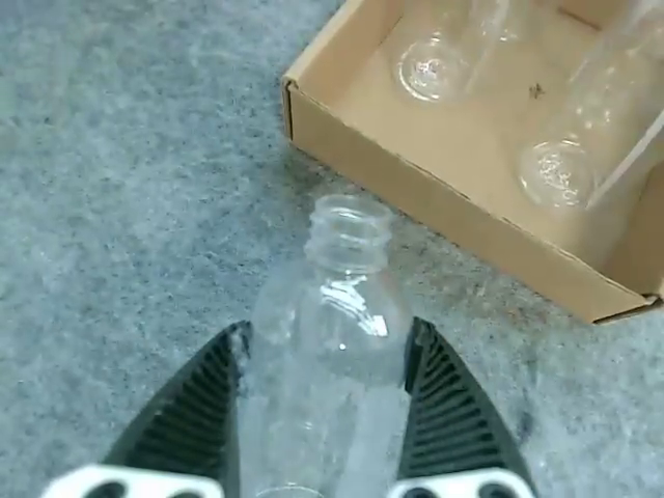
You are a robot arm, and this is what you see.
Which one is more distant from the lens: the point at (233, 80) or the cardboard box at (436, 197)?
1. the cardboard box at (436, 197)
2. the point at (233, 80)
2
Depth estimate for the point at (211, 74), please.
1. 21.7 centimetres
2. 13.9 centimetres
1
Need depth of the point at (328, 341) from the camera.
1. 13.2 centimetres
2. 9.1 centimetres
1
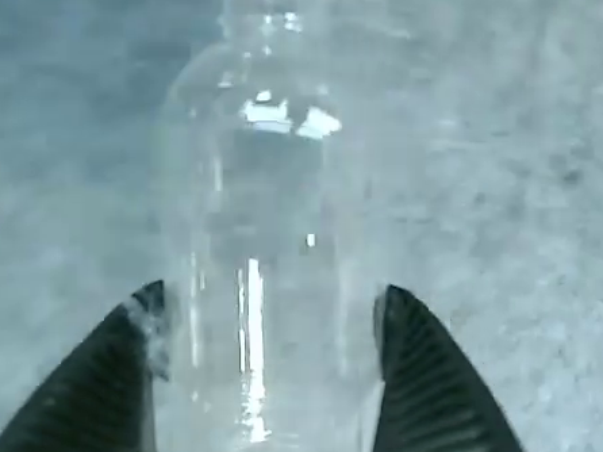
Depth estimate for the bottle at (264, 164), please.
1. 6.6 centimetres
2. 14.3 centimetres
2
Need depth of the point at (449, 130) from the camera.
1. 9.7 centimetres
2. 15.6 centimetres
2
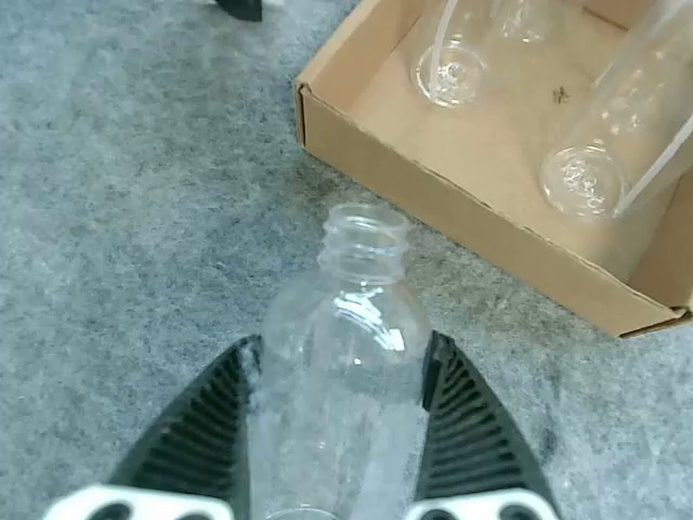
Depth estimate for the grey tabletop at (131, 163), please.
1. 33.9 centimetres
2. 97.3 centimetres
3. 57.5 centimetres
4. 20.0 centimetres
4
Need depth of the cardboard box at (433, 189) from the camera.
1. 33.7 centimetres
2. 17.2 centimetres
2
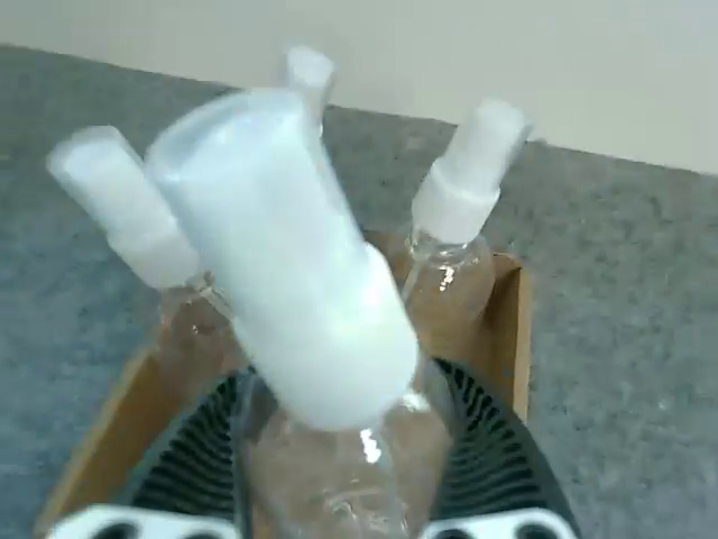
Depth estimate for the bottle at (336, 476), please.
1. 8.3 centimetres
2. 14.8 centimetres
1
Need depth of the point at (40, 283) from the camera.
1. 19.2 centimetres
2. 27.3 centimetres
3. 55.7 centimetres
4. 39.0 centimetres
2
